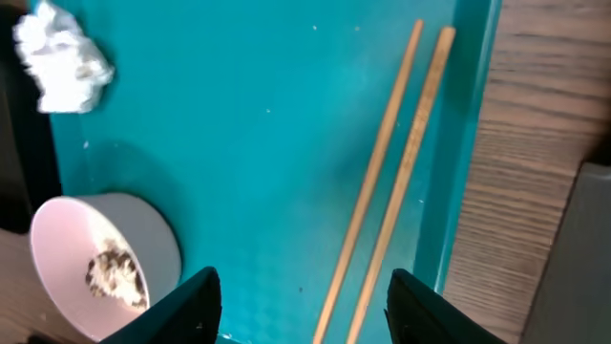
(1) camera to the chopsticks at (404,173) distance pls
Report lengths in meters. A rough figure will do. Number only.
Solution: 0.17
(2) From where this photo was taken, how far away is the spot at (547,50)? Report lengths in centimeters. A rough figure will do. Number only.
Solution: 14
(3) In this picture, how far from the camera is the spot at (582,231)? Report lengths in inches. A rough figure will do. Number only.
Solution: 5
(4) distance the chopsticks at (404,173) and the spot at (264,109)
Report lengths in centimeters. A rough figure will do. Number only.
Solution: 9
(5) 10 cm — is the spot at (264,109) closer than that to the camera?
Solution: no
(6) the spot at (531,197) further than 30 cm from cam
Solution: no
